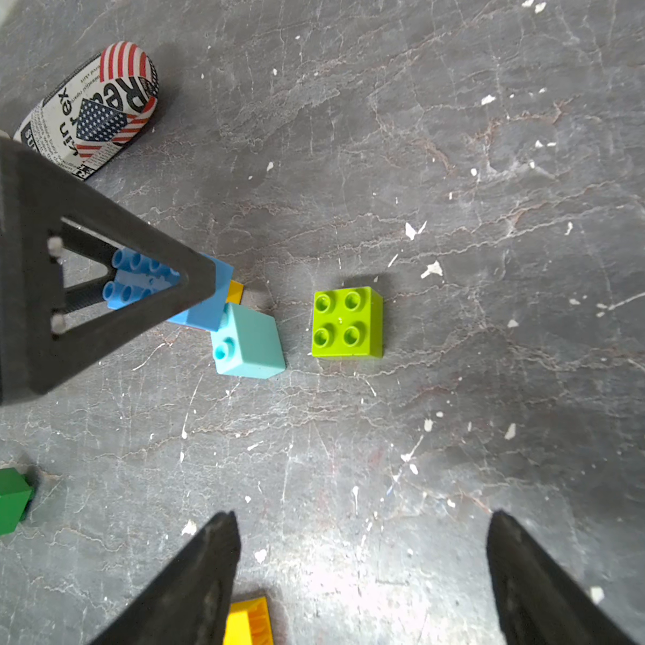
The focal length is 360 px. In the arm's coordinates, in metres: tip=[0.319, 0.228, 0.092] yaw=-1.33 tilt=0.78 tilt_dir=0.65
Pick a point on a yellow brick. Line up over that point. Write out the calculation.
Yellow brick: pixel (249, 620)
Where the gripper would land: (432, 482)
Gap right in the picture: about -0.088 m
Gap up in the picture: about -0.062 m
Picture right, in the arm's axes = (cos(yaw), sin(yaw)) = (cos(-1.33), sin(-1.33)) = (0.238, -0.971)
Picture up, in the arm's axes = (-sin(yaw), cos(yaw)) = (0.971, 0.238)
Move = gap right * picture right + gap up * picture up = -0.088 * (0.238, -0.971) + (-0.062) * (0.971, 0.238) = (-0.081, 0.071) m
Target = tip + move = (0.319, 0.228) + (-0.081, 0.071) = (0.238, 0.299) m
Distance to move = sqrt((-0.081)^2 + 0.071^2) = 0.108 m
Lined up already (within 0.02 m)? 0.108 >= 0.02, so no
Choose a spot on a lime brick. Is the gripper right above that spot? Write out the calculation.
Lime brick: pixel (348, 323)
Where the gripper would land: (432, 482)
Gap right in the picture: about -0.033 m
Gap up in the picture: about 0.068 m
Picture right, in the arm's axes = (cos(yaw), sin(yaw)) = (cos(-1.33), sin(-1.33)) = (0.238, -0.971)
Picture up, in the arm's axes = (-sin(yaw), cos(yaw)) = (0.971, 0.238)
Move = gap right * picture right + gap up * picture up = -0.033 * (0.238, -0.971) + 0.068 * (0.971, 0.238) = (0.058, 0.048) m
Target = tip + move = (0.319, 0.228) + (0.058, 0.048) = (0.377, 0.276) m
Distance to move = sqrt(0.058^2 + 0.048^2) = 0.075 m
Lined up (within 0.02 m)? 0.075 >= 0.02, so no
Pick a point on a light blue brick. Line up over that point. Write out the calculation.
Light blue brick: pixel (249, 346)
Where the gripper would land: (432, 482)
Gap right in the picture: about -0.086 m
Gap up in the picture: about 0.060 m
Picture right, in the arm's axes = (cos(yaw), sin(yaw)) = (cos(-1.33), sin(-1.33)) = (0.238, -0.971)
Picture up, in the arm's axes = (-sin(yaw), cos(yaw)) = (0.971, 0.238)
Move = gap right * picture right + gap up * picture up = -0.086 * (0.238, -0.971) + 0.060 * (0.971, 0.238) = (0.038, 0.098) m
Target = tip + move = (0.319, 0.228) + (0.038, 0.098) = (0.357, 0.326) m
Distance to move = sqrt(0.038^2 + 0.098^2) = 0.105 m
Lined up already (within 0.02 m)? 0.105 >= 0.02, so no
